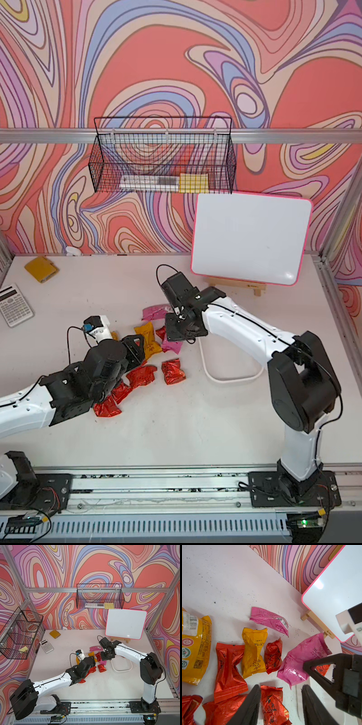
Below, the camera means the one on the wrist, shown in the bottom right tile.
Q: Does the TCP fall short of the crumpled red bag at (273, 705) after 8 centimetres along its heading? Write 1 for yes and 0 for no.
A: 0
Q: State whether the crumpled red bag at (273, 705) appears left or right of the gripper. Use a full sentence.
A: The side of the gripper that the crumpled red bag at (273, 705) is on is the left.
